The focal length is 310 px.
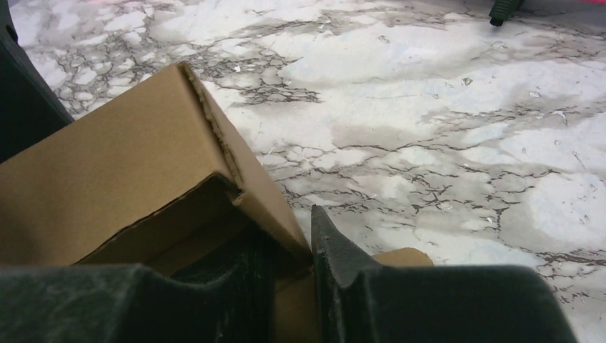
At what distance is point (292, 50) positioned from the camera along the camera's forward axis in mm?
273

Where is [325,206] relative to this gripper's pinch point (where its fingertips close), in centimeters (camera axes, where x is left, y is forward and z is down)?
(-1.7, 3.6, 0.1)

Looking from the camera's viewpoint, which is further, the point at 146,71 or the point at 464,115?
the point at 146,71

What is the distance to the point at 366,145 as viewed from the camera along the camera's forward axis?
0.203 m

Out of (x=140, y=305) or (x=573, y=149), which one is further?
(x=573, y=149)

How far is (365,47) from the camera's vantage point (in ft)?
0.840

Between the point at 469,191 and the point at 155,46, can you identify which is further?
the point at 155,46

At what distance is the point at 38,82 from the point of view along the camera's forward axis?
0.391 ft

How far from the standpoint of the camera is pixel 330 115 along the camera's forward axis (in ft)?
0.732

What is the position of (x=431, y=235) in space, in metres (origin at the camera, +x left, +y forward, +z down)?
(-0.067, 0.163, 0.033)

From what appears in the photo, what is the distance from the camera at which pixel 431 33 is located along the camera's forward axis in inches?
9.83

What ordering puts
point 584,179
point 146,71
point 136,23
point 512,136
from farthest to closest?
point 136,23 > point 146,71 > point 512,136 > point 584,179

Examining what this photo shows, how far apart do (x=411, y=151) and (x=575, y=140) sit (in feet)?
0.297

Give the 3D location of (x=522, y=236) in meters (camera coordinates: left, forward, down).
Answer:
(-0.109, 0.154, 0.032)

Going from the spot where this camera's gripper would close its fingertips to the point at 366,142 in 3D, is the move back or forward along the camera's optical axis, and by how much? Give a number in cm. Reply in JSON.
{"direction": "forward", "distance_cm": 5.5}

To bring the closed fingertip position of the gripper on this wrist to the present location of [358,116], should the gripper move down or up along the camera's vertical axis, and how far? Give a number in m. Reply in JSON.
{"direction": "up", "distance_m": 0.059}

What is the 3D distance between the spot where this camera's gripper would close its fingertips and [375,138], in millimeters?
86

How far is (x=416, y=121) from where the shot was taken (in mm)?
206

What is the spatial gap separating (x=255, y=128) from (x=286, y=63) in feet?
0.239

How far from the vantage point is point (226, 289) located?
0.062 meters

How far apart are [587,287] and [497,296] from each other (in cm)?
15.6

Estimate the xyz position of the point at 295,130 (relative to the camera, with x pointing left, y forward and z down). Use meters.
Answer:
(0.007, 0.222, -0.031)

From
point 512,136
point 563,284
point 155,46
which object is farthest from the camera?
point 155,46

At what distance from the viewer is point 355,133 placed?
210 mm

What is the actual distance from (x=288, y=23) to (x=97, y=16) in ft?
0.893

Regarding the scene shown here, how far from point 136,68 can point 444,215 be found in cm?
30.8
